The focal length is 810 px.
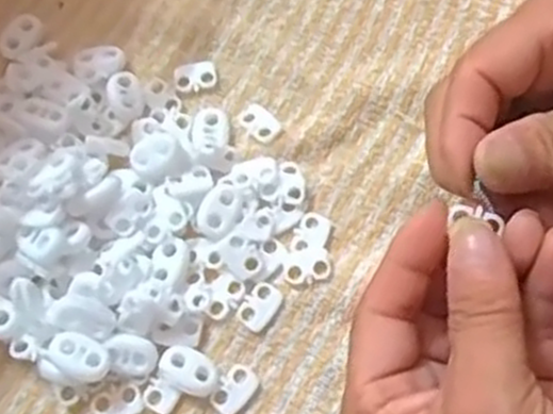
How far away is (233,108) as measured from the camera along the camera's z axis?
0.343m

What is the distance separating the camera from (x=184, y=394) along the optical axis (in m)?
0.304

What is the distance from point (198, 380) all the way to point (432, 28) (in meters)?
0.178

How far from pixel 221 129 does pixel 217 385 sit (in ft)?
0.336

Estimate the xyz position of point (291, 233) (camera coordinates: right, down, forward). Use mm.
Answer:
(6, 10, 324)

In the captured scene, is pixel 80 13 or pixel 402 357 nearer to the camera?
pixel 402 357

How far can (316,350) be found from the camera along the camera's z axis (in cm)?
31.2

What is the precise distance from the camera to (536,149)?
261 mm

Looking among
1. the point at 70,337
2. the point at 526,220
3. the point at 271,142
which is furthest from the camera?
the point at 271,142

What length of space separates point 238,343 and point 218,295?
20 millimetres

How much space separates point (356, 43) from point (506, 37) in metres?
0.096

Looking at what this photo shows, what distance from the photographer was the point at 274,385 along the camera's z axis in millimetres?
309

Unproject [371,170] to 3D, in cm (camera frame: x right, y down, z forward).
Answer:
(3.9, -1.5, 33.1)

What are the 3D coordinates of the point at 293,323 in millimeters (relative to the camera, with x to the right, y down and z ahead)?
(7, 44, 316)

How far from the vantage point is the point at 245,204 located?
1.064 ft

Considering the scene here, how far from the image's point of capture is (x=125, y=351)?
306 millimetres

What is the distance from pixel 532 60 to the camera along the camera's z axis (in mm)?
264

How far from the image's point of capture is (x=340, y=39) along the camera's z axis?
1.148 feet

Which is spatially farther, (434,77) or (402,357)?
(434,77)

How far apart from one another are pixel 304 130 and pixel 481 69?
0.294ft

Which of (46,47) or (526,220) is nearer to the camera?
(526,220)

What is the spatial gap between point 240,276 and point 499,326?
4.36 inches

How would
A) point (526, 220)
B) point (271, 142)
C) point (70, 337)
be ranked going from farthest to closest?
1. point (271, 142)
2. point (70, 337)
3. point (526, 220)
